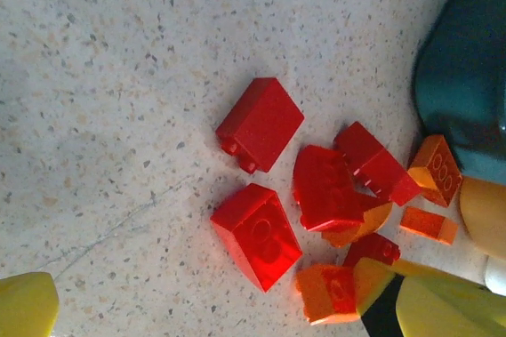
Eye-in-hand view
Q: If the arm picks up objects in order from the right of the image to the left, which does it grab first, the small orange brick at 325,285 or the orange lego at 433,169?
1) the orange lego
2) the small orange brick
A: 1
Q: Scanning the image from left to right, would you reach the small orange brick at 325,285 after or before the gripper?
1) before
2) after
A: 2
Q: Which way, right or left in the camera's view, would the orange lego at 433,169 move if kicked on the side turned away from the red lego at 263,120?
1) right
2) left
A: 2
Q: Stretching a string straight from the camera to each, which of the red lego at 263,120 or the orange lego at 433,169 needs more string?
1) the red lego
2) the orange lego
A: 2
